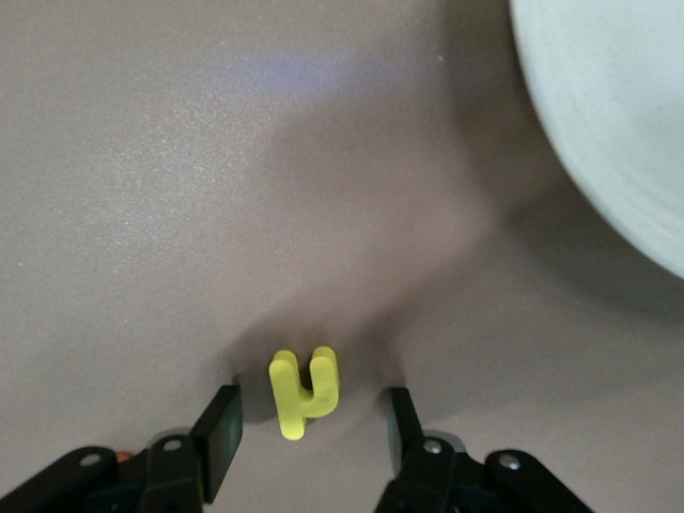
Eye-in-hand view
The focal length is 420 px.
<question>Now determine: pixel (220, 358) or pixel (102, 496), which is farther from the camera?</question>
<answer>pixel (220, 358)</answer>
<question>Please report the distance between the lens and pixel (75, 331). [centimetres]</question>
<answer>15.3 centimetres</answer>
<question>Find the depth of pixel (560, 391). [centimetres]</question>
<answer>15.0 centimetres</answer>
